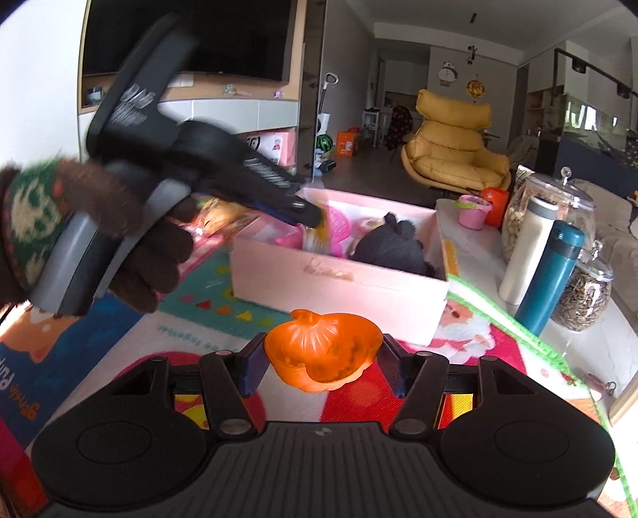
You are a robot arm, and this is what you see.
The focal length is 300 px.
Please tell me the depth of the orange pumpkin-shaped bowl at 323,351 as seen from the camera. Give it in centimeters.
Approximately 13.0 centimeters.
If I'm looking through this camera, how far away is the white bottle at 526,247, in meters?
The depth is 0.476 meters.
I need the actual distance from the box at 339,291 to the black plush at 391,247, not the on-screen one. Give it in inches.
Roughly 2.7 inches.
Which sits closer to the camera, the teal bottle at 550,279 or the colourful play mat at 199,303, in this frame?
The colourful play mat, I think.
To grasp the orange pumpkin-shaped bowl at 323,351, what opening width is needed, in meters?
roughly 0.047 meters
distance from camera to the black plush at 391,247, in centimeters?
Close to 27.7 centimeters.
